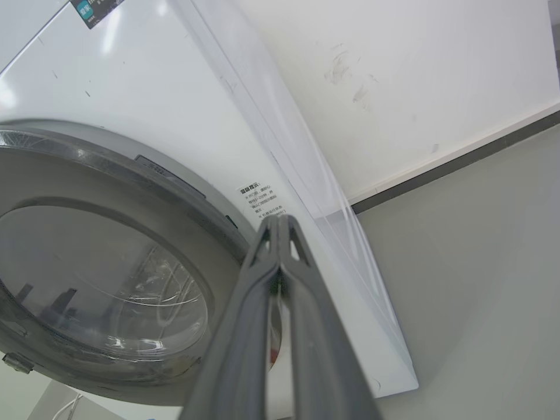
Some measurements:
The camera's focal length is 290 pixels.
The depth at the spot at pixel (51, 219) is 13.5 inches.
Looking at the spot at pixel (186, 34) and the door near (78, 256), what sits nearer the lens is the spot at pixel (186, 34).
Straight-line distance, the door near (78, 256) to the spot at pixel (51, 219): 3.0 inches.
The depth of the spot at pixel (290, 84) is 31.4 inches.
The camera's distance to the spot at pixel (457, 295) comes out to 24.9 inches.
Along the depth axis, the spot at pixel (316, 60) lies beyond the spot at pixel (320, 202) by 15.1 inches.
